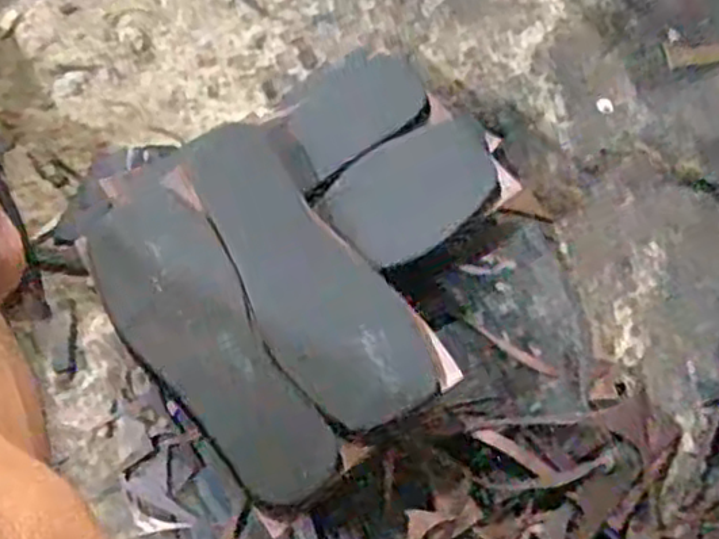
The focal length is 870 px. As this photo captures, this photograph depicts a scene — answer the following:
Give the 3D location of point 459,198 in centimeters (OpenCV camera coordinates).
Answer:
(7.3, -5.2, 64.9)

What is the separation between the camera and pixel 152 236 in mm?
608

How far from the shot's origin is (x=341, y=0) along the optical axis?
2.382 feet

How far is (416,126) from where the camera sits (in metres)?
0.649

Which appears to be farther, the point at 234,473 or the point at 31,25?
the point at 31,25

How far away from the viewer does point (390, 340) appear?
1.874 ft

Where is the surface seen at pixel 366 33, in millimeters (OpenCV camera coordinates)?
(5, -193, 718)

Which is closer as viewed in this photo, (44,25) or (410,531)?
(410,531)

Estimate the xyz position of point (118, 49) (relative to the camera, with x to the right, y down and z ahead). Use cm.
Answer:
(-19.7, -18.0, 70.7)

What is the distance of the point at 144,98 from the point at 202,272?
0.603ft

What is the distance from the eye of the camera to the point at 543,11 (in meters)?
0.729

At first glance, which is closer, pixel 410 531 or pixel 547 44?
pixel 410 531

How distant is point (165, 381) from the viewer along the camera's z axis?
0.581 meters

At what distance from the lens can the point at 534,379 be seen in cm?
62.0

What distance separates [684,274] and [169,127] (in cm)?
40.9

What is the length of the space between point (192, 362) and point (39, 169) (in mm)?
211

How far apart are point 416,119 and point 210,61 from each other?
0.182 meters

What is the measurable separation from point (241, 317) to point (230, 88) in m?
0.211

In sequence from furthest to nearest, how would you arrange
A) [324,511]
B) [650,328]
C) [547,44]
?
[547,44], [650,328], [324,511]

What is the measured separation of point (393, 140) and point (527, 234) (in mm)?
123

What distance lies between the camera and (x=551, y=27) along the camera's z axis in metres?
0.724

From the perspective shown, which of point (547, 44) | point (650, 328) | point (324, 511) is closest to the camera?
point (324, 511)

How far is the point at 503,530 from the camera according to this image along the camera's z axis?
57.7 cm
